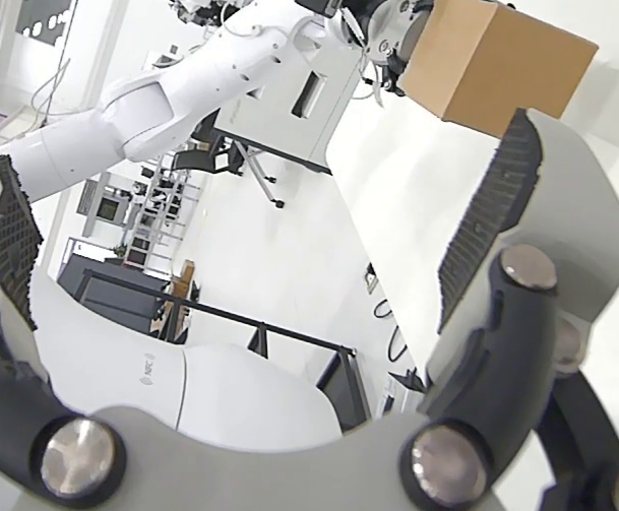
> Estimate the true distance between the surface at <540, 198> and the surface at <303, 162>. (Unit: inches)
Around 48.8 in
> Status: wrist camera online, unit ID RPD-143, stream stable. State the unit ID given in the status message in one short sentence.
The unit ID is RPD-143.
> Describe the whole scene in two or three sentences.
A gripper's open fingers frame a tilted view of a bright room with a pale floor. A white robot arm extends across the top toward a brown box on a white surface. Shelving, a dark chair and a black metal frame are visible in the background.
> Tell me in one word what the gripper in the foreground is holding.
Nothing
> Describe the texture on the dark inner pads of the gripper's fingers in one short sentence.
The dark pads have a ridged, grooved texture.
